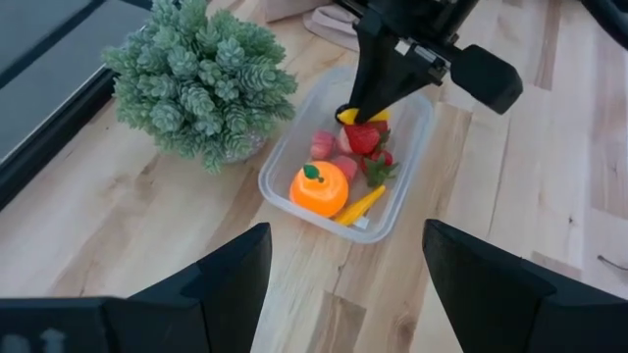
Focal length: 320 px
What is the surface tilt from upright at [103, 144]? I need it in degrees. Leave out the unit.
90

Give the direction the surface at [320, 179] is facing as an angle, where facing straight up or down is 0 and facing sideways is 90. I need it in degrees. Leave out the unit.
3

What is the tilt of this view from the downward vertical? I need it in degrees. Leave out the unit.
28

